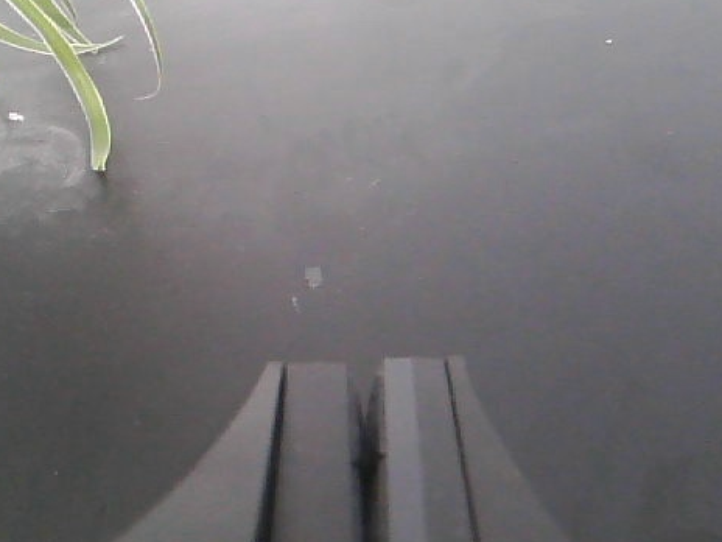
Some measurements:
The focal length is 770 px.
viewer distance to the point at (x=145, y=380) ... 31 cm
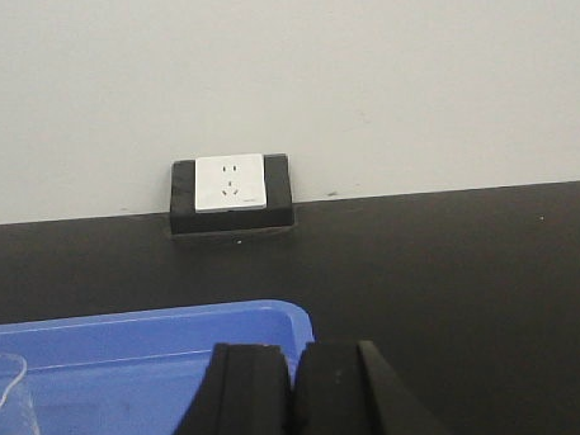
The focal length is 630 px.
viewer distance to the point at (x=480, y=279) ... 58 cm
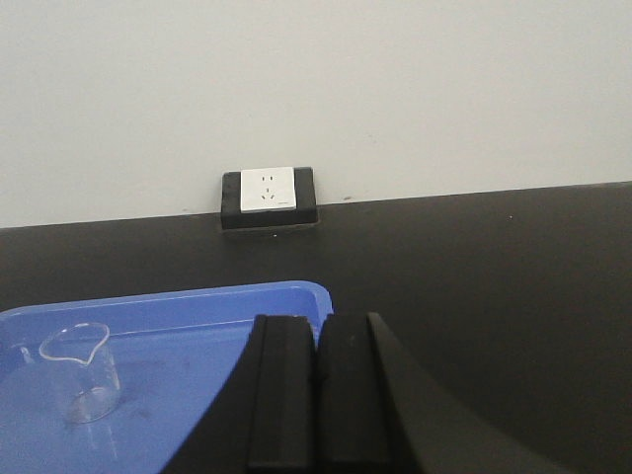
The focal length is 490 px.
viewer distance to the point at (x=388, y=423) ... 8 cm
